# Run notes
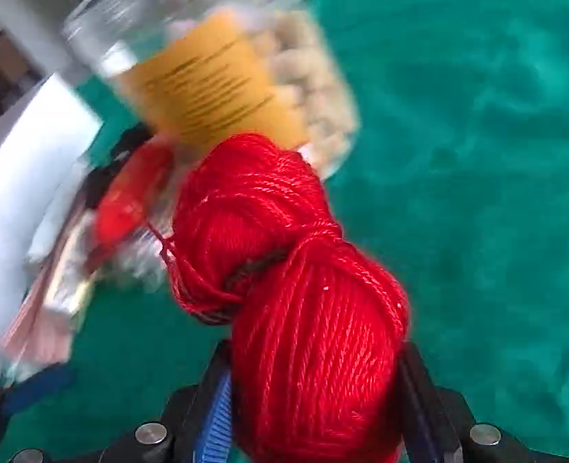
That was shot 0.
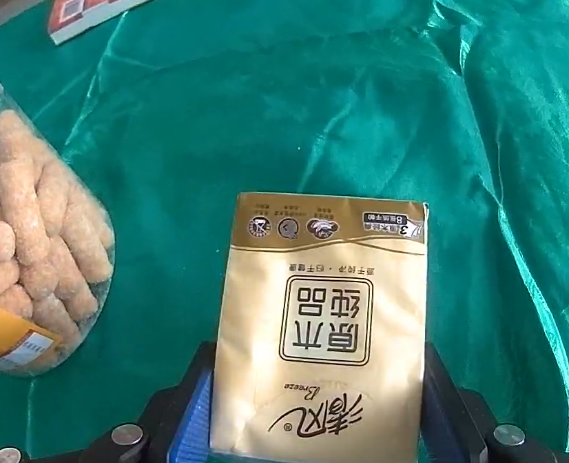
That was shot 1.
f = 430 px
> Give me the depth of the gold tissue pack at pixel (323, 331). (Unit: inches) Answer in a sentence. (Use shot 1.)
The depth at the gold tissue pack at pixel (323, 331) is 4.1 in.
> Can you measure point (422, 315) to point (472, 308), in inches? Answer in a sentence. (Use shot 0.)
The direct distance between point (422, 315) and point (472, 308) works out to 0.9 in.
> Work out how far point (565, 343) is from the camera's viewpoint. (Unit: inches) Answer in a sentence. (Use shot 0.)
The estimated depth of point (565, 343) from the camera is 5.2 in.
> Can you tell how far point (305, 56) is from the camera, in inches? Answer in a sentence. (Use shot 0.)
The z-distance from the camera to point (305, 56) is 7.6 in.
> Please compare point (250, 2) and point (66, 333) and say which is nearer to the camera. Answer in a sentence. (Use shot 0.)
Of point (66, 333) and point (250, 2), the one nearer the lens is point (250, 2).
